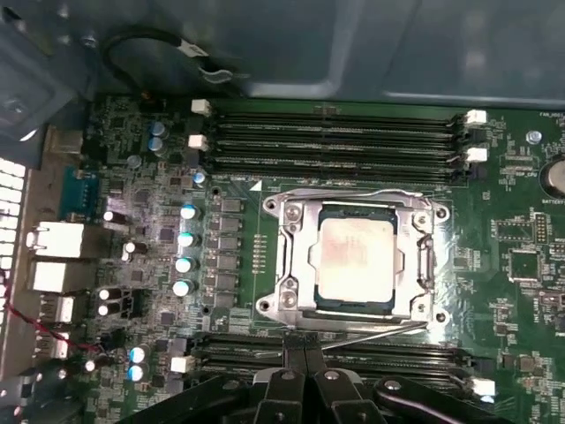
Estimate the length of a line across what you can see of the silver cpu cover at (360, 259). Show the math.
Actual span ≈ 8.3 cm
Edges: (277, 254), (433, 265)
Span in pixels = √((433 - 277)² + (265 - 254)²) = 156 px
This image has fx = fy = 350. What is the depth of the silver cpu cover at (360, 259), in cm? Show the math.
Depth = focal length · actual span / span in pixels = 350 · 8.3 / 156 = 18.6 cm
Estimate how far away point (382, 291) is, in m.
0.181
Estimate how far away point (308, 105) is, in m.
0.203
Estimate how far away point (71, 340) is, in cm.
17.9
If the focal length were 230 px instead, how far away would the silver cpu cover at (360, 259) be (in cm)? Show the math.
Depth = focal length · actual span / span in pixels = 230 · 8.3 / 156 = 12.2 cm
